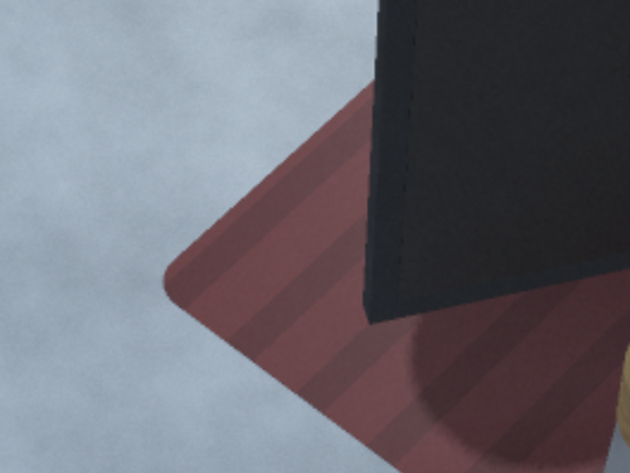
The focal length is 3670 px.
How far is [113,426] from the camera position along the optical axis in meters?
1.239

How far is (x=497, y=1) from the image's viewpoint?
41.64 inches

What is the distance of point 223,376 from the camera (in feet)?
4.106

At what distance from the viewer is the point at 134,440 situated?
4.054 ft
